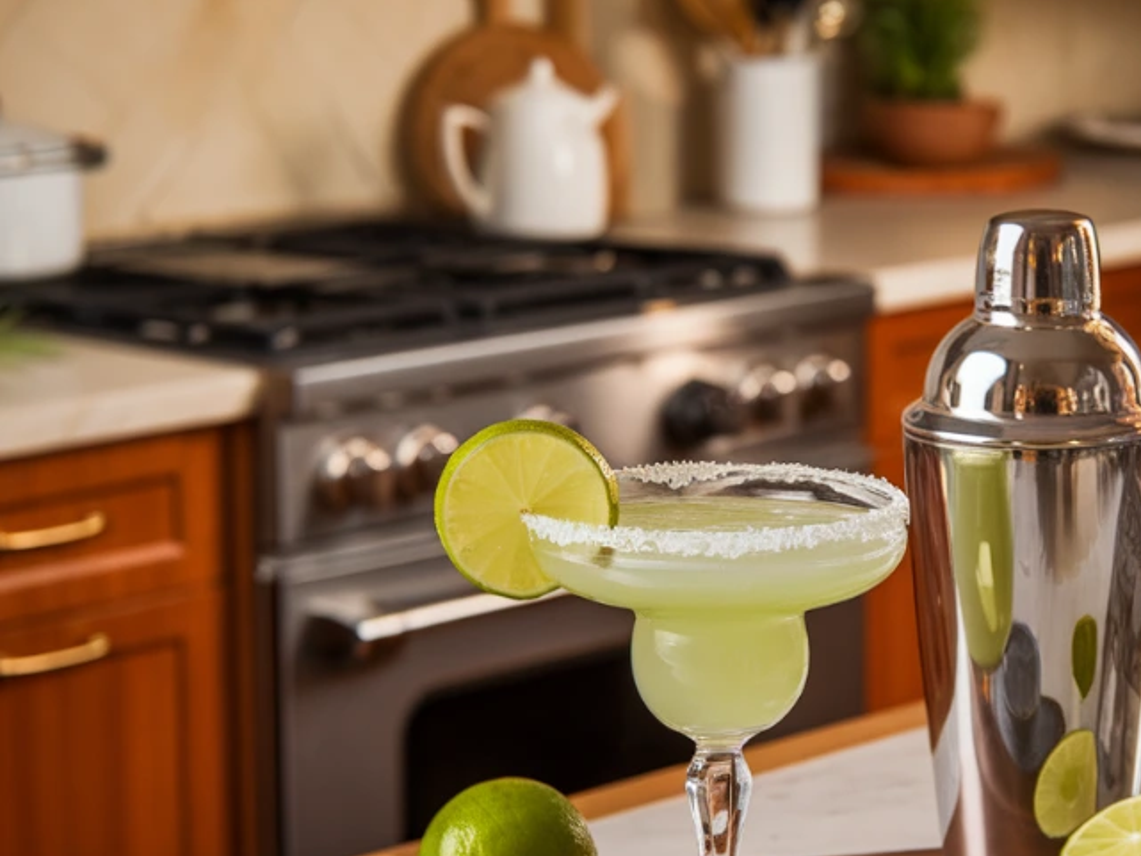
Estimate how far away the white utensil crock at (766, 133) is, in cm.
371.6
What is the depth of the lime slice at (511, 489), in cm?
150.1
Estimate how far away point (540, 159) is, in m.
3.225
